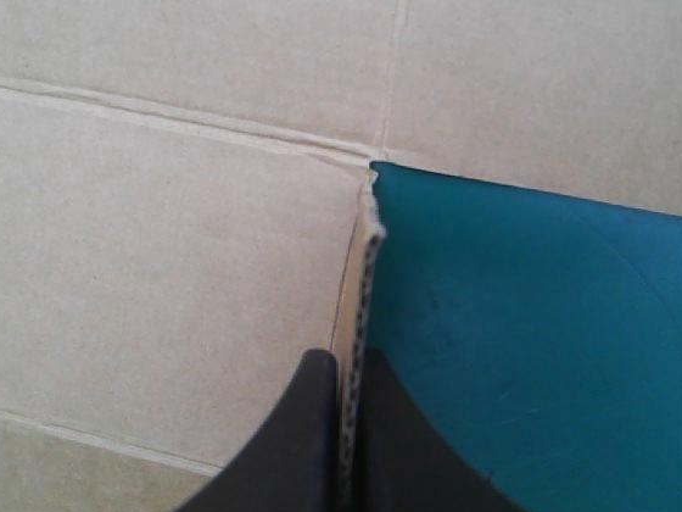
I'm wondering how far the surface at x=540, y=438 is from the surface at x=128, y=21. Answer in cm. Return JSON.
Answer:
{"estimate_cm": 16.2}
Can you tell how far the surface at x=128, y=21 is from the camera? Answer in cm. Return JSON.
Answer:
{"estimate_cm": 15.9}
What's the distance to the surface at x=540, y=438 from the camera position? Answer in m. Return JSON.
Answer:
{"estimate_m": 0.176}
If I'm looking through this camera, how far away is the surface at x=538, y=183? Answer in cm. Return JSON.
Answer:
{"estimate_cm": 15.3}
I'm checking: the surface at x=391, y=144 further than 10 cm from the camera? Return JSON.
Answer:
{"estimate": true}
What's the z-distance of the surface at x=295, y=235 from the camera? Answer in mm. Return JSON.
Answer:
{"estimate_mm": 168}
